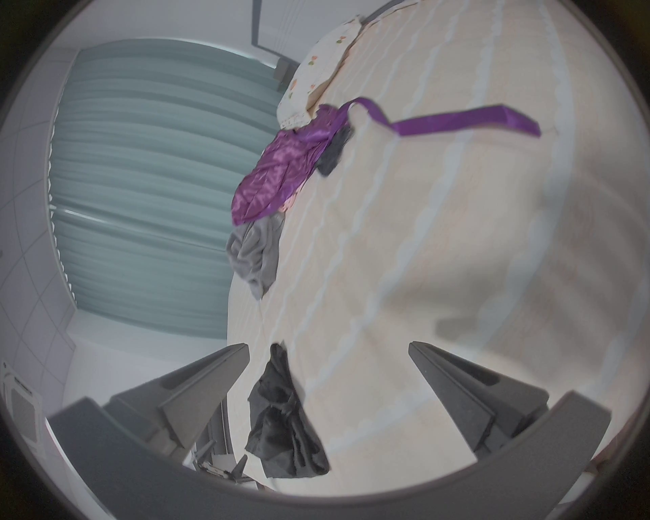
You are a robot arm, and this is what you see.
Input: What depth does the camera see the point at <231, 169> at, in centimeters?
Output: The point at <231, 169> appears at a camera distance of 124.5 cm.
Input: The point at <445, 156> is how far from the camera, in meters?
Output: Seen from the camera, the point at <445, 156> lies at a depth of 0.110 m.
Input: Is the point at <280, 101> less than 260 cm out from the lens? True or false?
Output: true
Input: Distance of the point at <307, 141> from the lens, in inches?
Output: The point at <307, 141> has a depth from the camera of 11.6 in.
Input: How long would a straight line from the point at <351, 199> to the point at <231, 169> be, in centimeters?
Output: The Euclidean distance from the point at <351, 199> to the point at <231, 169> measures 148.1 cm.
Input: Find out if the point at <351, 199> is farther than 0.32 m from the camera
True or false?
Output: false
